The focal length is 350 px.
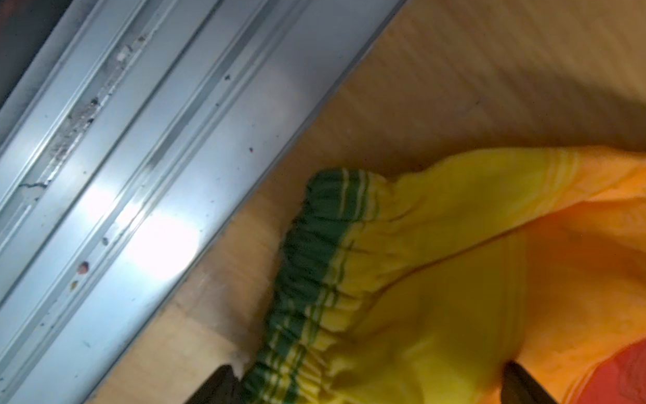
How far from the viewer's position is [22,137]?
10.0cm

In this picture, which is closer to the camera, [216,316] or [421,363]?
[421,363]

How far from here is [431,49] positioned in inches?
3.57

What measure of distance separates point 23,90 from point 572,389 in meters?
0.17

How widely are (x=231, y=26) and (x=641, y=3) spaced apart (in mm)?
113

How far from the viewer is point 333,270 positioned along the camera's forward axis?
0.275ft

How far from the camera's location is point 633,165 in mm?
82

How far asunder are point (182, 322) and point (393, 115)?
8.5 centimetres

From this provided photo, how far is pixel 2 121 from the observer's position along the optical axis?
9.9 cm

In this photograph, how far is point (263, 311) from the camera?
11.0 cm

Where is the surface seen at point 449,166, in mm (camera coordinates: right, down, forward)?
(31, -8, 82)

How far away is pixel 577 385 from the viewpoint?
0.10 metres

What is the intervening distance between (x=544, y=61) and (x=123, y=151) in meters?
0.12

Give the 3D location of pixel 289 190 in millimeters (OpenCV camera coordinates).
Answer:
(-9, -3, 101)

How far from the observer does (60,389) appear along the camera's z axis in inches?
4.61

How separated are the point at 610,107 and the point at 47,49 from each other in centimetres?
15.6

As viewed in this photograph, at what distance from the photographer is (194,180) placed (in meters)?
0.10

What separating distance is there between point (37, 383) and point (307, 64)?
12.0 cm

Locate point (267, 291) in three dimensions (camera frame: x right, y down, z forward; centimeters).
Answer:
(-1.6, 2.5, 10.9)

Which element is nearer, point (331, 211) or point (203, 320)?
point (331, 211)
